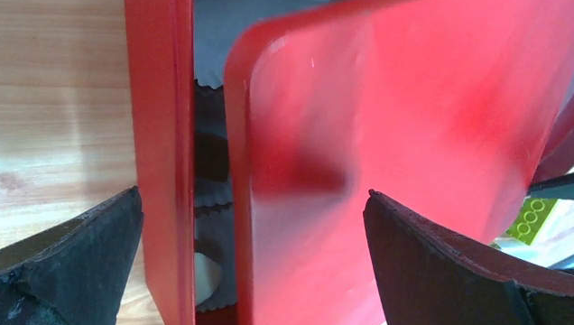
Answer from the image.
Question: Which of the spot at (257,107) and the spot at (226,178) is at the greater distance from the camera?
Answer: the spot at (226,178)

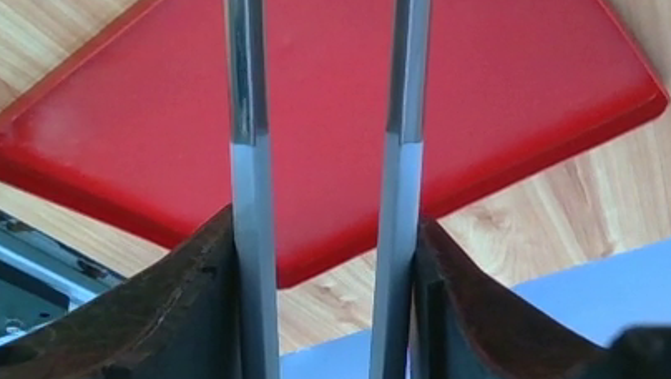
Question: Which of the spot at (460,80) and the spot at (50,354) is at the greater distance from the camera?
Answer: the spot at (460,80)

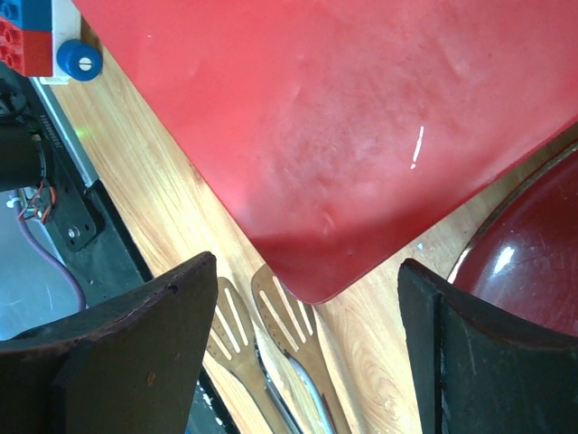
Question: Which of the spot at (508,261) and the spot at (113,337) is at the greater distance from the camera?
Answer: the spot at (508,261)

